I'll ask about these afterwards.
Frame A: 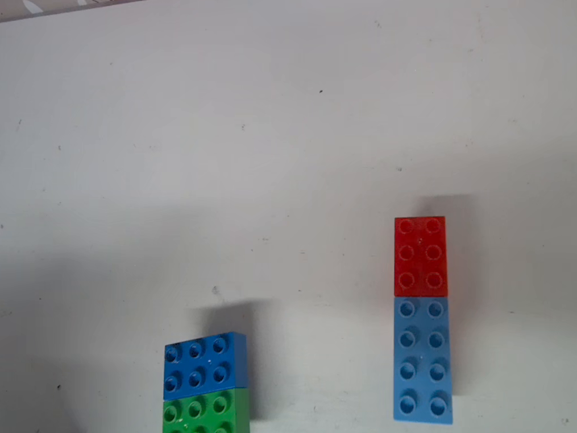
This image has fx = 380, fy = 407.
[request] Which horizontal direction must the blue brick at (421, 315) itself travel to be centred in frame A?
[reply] left
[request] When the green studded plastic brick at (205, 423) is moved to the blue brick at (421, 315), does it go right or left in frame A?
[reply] right
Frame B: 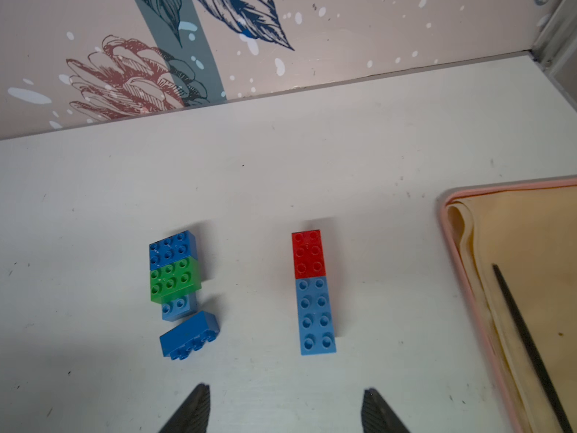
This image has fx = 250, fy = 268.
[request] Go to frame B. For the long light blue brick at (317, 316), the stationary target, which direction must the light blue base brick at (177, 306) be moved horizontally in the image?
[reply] right
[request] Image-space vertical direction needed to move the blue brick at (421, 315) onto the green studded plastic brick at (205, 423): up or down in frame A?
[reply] down
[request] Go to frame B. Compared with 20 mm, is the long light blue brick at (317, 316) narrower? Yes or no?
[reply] No.
